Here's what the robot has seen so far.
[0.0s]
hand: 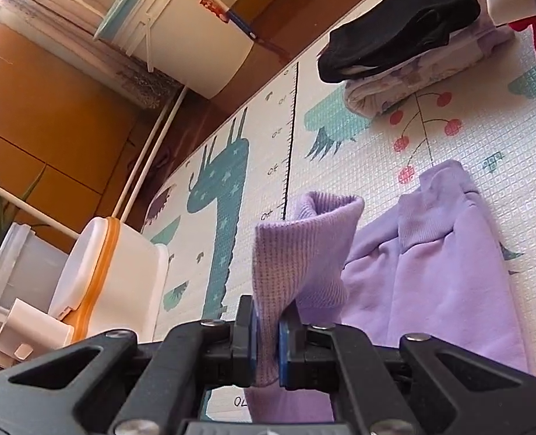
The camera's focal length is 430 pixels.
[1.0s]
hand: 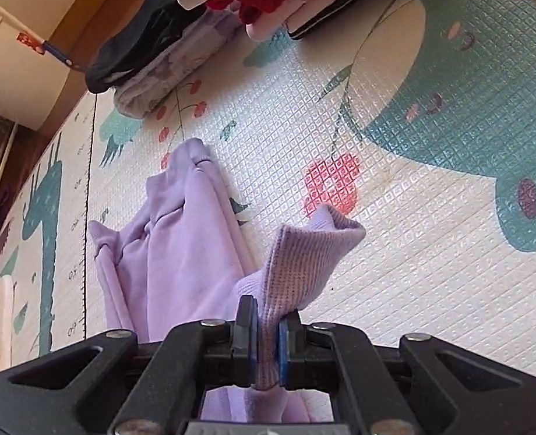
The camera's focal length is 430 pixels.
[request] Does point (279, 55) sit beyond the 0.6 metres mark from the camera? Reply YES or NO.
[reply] NO
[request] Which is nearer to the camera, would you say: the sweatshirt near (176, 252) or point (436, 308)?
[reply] point (436, 308)
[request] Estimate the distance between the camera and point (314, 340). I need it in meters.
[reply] roughly 0.100 metres
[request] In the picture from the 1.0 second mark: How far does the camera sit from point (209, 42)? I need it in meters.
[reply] roughly 0.518 metres
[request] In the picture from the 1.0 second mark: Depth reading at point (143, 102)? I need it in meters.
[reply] roughly 0.597 metres
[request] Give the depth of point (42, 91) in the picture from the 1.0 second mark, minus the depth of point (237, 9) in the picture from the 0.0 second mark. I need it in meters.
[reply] -0.241 metres
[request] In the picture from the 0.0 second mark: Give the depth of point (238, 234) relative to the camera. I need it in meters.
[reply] roughly 0.754 metres
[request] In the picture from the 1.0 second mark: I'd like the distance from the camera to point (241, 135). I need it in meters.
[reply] roughly 0.434 metres
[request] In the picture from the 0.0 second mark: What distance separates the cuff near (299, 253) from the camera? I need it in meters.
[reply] roughly 0.112 metres
